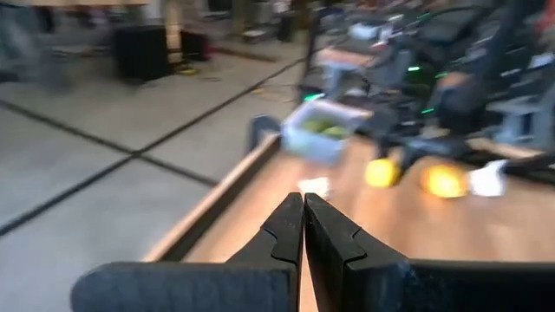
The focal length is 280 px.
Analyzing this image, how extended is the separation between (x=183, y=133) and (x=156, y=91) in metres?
1.069

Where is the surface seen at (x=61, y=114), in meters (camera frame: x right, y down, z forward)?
(-1.905, -0.382, 2.426)

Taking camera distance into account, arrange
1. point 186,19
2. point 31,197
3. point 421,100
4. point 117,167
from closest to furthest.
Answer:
point 421,100, point 31,197, point 117,167, point 186,19

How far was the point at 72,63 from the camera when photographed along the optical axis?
132.55 inches

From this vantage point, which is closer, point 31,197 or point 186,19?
point 31,197

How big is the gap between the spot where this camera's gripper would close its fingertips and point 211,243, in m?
0.306

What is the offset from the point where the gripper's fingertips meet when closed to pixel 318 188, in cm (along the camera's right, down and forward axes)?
(5.5, 3.1, 35.9)

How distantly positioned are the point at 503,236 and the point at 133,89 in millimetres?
3399

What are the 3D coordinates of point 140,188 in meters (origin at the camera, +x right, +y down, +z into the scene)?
(-0.860, 0.185, 1.727)

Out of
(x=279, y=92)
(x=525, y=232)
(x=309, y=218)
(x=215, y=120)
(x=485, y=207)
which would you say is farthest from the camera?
(x=279, y=92)

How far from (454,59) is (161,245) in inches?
18.99

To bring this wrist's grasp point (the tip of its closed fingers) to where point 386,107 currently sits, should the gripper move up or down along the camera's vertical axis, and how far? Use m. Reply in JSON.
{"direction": "up", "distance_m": 0.098}

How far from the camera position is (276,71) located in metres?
4.189

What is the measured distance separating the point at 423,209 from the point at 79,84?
3665 mm

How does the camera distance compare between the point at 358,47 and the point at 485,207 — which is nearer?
the point at 485,207

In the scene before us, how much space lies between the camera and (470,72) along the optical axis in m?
0.383

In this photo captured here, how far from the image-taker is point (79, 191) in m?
1.653

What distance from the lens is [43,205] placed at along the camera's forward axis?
1.527 m

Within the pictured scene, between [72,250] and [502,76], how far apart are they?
66.09 inches

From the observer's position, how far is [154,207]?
1.600 meters

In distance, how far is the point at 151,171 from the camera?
74.12 inches

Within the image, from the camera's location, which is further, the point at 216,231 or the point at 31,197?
the point at 31,197

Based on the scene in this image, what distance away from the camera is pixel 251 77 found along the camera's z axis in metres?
3.834

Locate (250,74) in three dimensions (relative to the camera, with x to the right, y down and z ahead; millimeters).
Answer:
(-410, -1187, 3946)

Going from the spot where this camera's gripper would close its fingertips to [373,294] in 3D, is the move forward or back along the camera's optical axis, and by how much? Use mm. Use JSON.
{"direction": "back", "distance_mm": 63}

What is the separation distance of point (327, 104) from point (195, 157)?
5.130 ft

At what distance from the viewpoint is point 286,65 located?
4549mm
